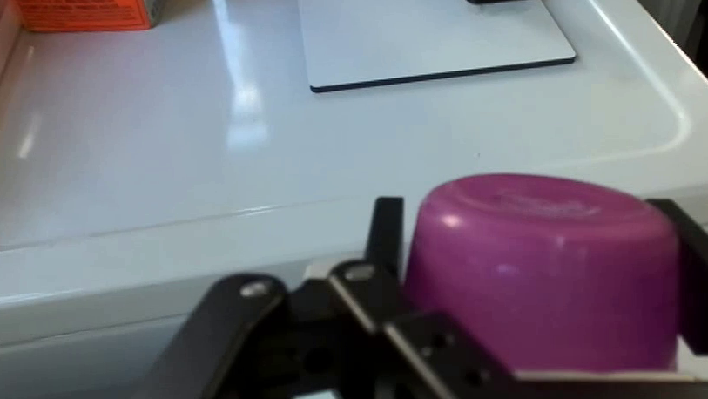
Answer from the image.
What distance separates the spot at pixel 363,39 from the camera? 49.0 cm.
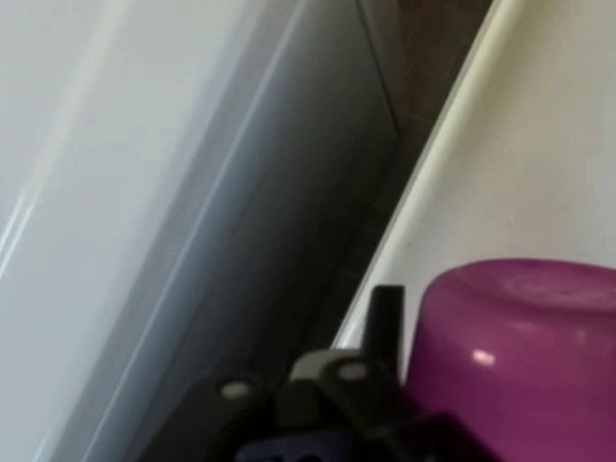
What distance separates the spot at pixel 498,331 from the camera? 12.0 cm.
